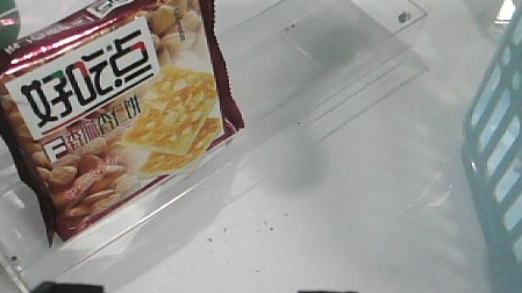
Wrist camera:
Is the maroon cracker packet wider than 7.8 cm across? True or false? True.
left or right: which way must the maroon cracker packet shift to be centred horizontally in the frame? Right.
